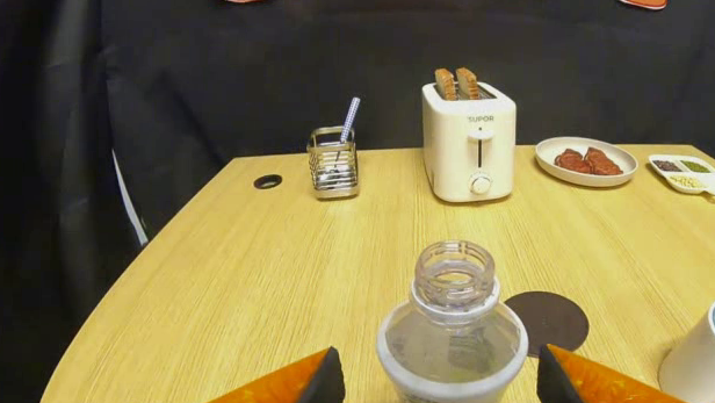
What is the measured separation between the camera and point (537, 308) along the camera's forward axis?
0.34 meters

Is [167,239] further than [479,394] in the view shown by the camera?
Yes

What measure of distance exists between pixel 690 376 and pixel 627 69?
817 mm

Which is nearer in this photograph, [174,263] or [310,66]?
[174,263]

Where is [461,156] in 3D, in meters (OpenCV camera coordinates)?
(0.143, -0.073, 0.511)

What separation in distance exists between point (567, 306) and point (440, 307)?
28.9 cm

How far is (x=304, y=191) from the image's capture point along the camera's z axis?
0.65m

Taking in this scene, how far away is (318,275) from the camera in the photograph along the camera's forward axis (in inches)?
17.76

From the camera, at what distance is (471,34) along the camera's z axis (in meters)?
0.68

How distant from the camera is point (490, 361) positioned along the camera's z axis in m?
0.13

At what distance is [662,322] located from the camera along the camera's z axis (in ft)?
0.93

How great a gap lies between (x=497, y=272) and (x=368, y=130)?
1.653ft

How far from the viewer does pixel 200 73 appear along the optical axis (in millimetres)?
806

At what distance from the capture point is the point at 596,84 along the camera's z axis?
705 millimetres

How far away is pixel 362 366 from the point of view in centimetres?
32.1

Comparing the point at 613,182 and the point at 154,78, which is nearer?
the point at 613,182

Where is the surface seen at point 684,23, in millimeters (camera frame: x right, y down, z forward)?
(797, -543, 593)

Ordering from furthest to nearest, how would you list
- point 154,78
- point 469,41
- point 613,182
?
point 154,78 → point 469,41 → point 613,182

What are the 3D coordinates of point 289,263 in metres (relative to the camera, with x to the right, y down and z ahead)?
(-0.089, 0.089, 0.479)

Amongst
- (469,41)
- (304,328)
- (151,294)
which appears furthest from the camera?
(469,41)

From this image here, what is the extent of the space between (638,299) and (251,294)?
1.468 feet

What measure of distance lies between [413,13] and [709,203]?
700mm

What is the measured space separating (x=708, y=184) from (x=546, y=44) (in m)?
0.48
